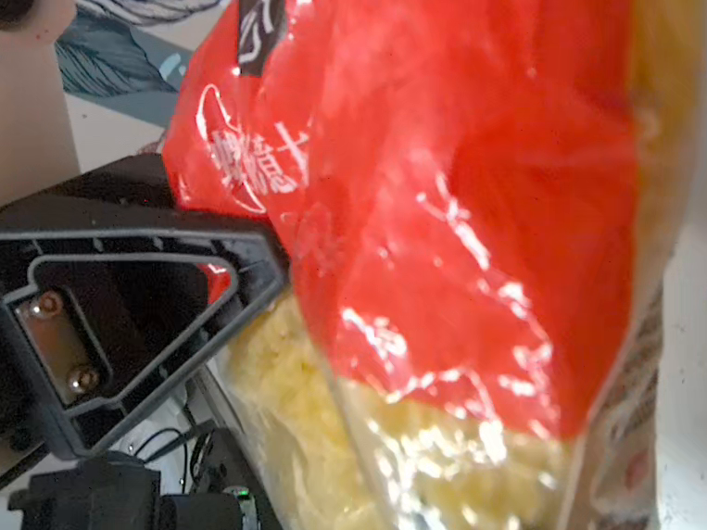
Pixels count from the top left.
Operator: Distance of pixel (206, 112) from the lens?
Robot: 16.6 cm
Operator: What's the z-distance of pixel (2, 94) from the camera?
Robot: 20.2 cm
Operator: Can you tell how far pixel (456, 485) is from the camera?
Robot: 6.7 cm
Operator: If I'm looking through this camera, how far away is pixel (47, 410)?
Robot: 19.9 cm
Operator: I need to know which is nearer the camera, pixel (217, 280) or pixel (471, 24).
Robot: Pixel (471, 24)
Operator: What distance is pixel (213, 243) from the camera at?
Robot: 16.7 cm
Operator: how far is it pixel (217, 280) to pixel (471, 24)
Robot: 13.1 cm
Operator: Pixel (456, 485) is how far from pixel (213, 243)?
Robot: 11.3 cm
